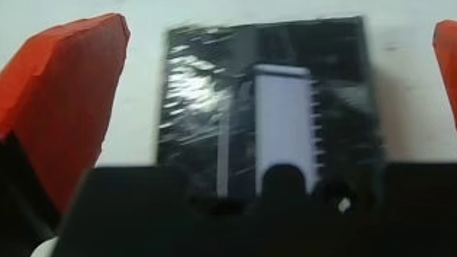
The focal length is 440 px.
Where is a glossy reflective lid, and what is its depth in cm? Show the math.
Location: (266, 84)
Endpoints: (161, 117), (374, 104)
Apparent size = √((374 - 161)² + (117 - 104)²) = 213 px
Actual size ≈ 5.3 cm
Depth = focal length × actual size / apparent size = 440 × 5.3 / 213 = 10.9 cm
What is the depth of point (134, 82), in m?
0.138
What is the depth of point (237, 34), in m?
0.117
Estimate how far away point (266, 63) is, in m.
0.113
